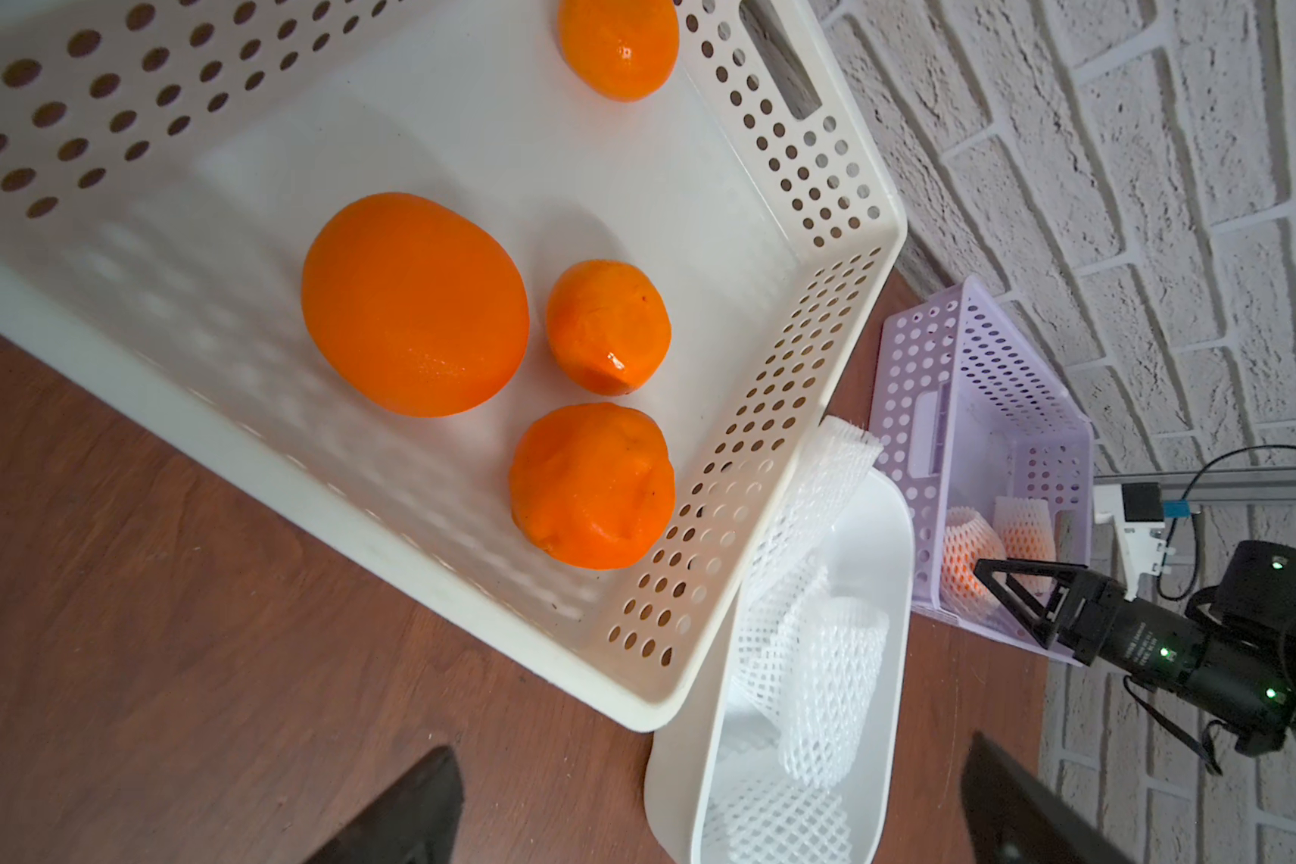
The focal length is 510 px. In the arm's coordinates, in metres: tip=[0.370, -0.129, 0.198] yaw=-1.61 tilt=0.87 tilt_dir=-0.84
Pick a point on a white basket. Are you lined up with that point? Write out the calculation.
White basket: pixel (431, 99)
Where the gripper would land if lowered straight down: (519, 651)
Offset right in the image ≈ -0.021 m
Offset up in the image ≈ 0.223 m
Image right, in the arm's axes = (cos(yaw), sin(yaw)) = (cos(-1.61), sin(-1.61)) = (-0.039, -0.999)
Image up, in the arm's axes = (-sin(yaw), cos(yaw)) = (0.999, -0.039)
Move = offset right × image right + offset up × image up = -0.021 × (-0.039, -0.999) + 0.223 × (0.999, -0.039) = (0.224, 0.012) m
New position = tip + move = (0.370, -0.129) + (0.224, 0.012) = (0.594, -0.117) m
Length of the move = √(0.224² + 0.012²) = 0.224 m
Lined up (within 0.02 m)? 0.224 ≥ 0.02, so no
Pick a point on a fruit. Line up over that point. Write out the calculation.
Fruit: pixel (608, 326)
Where the gripper would land if lowered straight down: (519, 651)
Offset right in the image ≈ 0.047 m
Offset up in the image ≈ 0.125 m
Image right, in the arm's axes = (cos(yaw), sin(yaw)) = (cos(-1.61), sin(-1.61)) = (-0.039, -0.999)
Image up, in the arm's axes = (-sin(yaw), cos(yaw)) = (0.999, -0.039)
Move = offset right × image right + offset up × image up = 0.047 × (-0.039, -0.999) + 0.125 × (0.999, -0.039) = (0.123, -0.052) m
New position = tip + move = (0.370, -0.129) + (0.123, -0.052) = (0.493, -0.181) m
Length of the move = √(0.123² + (-0.052)²) = 0.134 m
Lined up already (within 0.02 m)? 0.134 ≥ 0.02, so no
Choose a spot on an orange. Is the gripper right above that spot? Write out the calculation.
Orange: pixel (416, 310)
Where the gripper would land if lowered straight down: (519, 651)
Offset right in the image ≈ -0.031 m
Offset up in the image ≈ 0.111 m
Image right, in the arm's axes = (cos(yaw), sin(yaw)) = (cos(-1.61), sin(-1.61)) = (-0.039, -0.999)
Image up, in the arm's axes = (-sin(yaw), cos(yaw)) = (0.999, -0.039)
Move = offset right × image right + offset up × image up = -0.031 × (-0.039, -0.999) + 0.111 × (0.999, -0.039) = (0.112, 0.027) m
New position = tip + move = (0.370, -0.129) + (0.112, 0.027) = (0.482, -0.102) m
Length of the move = √(0.112² + 0.027²) = 0.115 m
Lined up (within 0.02 m)? 0.115 ≥ 0.02, so no
